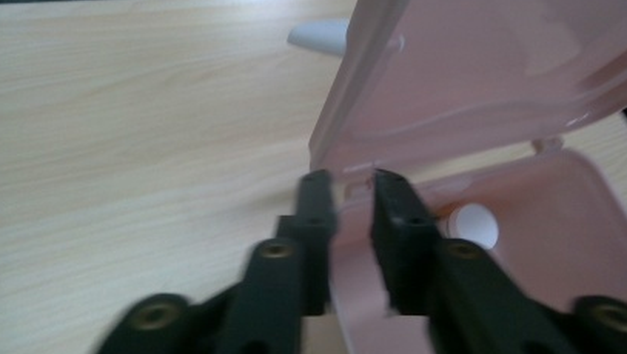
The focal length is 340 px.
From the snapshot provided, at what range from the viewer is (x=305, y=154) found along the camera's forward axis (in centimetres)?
32.9

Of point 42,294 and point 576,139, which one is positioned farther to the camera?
point 576,139

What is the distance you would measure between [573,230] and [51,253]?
0.41 m

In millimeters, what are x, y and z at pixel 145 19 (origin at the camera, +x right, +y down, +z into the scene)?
(-174, -164, 348)

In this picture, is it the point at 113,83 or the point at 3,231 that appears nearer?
the point at 3,231

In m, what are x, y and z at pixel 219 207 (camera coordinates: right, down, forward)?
(-0.082, 0.026, 0.293)

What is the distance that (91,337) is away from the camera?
24.0cm

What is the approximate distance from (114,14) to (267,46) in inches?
6.14

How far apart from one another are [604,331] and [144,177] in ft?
1.00

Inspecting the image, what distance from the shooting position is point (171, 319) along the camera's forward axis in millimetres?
57

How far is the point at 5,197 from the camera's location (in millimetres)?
261

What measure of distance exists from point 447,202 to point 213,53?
0.900ft

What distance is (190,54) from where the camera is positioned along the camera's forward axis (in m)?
0.34

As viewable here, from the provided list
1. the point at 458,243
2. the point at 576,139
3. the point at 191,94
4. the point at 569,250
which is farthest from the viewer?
the point at 576,139

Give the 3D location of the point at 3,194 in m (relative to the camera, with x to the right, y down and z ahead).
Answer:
(-0.240, 0.014, 0.262)

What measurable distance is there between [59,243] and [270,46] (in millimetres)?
269

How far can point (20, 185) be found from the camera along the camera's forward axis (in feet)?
0.87

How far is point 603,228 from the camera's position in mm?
244

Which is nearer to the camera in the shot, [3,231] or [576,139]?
[3,231]

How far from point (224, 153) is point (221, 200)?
0.153 feet

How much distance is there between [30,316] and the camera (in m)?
0.24

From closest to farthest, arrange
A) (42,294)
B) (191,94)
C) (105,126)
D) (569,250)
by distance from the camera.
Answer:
(42,294) → (569,250) → (105,126) → (191,94)

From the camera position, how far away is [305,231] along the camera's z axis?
78mm
